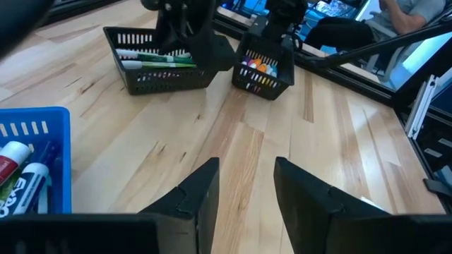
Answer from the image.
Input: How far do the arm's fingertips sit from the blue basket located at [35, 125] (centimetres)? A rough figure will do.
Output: 21
